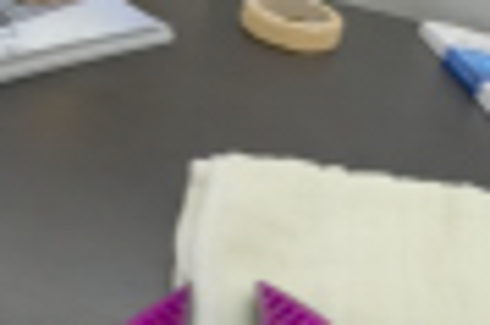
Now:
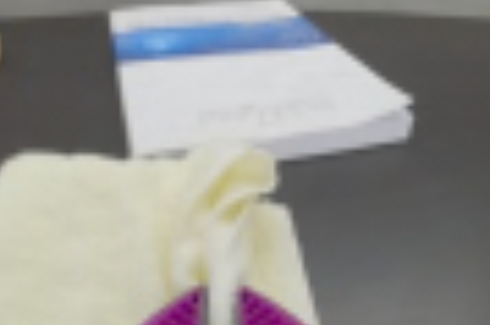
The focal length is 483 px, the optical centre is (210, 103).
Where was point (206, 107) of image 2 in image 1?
out of view
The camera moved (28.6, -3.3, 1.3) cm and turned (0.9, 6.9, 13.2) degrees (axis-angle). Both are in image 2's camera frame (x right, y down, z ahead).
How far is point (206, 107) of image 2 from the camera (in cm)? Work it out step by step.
Match in image 1: out of view, so can't triangulate
Depth by eye ≈ 36.8 cm
